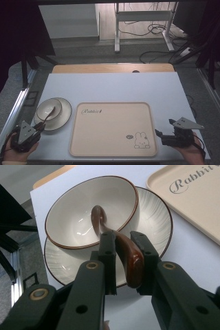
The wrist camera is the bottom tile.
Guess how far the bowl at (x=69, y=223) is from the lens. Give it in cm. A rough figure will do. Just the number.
21
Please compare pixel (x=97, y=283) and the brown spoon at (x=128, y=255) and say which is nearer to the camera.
pixel (x=97, y=283)
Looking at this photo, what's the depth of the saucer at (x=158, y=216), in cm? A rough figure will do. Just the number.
20
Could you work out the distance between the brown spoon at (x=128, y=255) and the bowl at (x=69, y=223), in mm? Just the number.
147
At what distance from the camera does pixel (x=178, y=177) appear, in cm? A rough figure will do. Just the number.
26
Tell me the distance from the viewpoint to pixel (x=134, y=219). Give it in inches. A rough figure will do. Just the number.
6
